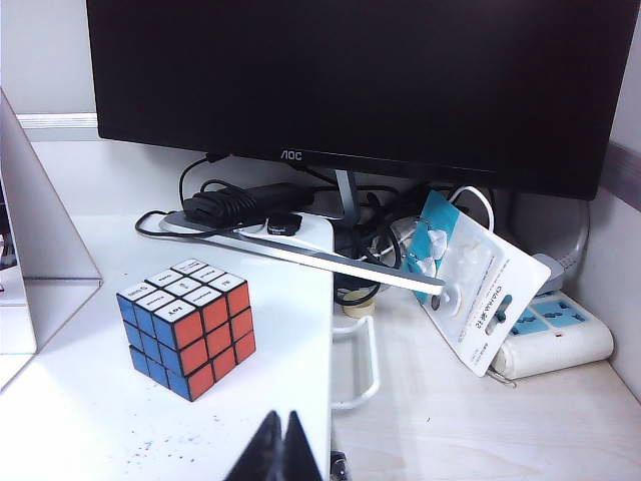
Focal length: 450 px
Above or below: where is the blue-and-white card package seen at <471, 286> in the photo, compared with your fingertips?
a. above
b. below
a

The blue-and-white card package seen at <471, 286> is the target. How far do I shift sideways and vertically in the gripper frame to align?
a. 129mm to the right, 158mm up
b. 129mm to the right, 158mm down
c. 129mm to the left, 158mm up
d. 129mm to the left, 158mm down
b

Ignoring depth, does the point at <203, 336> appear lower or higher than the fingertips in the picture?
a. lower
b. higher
b

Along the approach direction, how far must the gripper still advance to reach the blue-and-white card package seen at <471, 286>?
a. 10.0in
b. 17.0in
a

